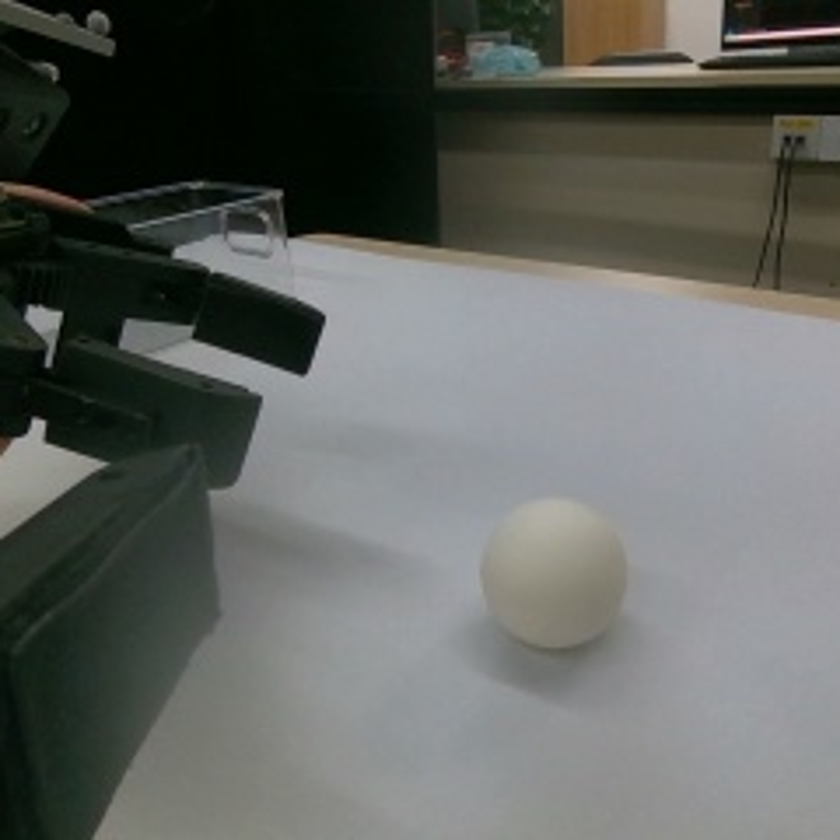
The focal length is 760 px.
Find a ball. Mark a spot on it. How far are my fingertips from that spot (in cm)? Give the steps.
Where the fingertips would meet: at (566, 463), depth ≈ 11.2 cm
Ball: at (554, 572), depth ≈ 19.3 cm
Forward = object depth - fingertip depth = 19.3 - 11.2 = 8.1 cm
Right of the fingertips ≈ 0.3 cm
Down from the fingertips ≈ 3.2 cm
Straight-line distance = √(forward² + right² + down²) = √(8.1² + 0.3² + 3.2²) = 8.7 cm
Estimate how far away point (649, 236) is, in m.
1.68
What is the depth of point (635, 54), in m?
1.88
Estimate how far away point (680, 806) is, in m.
0.17
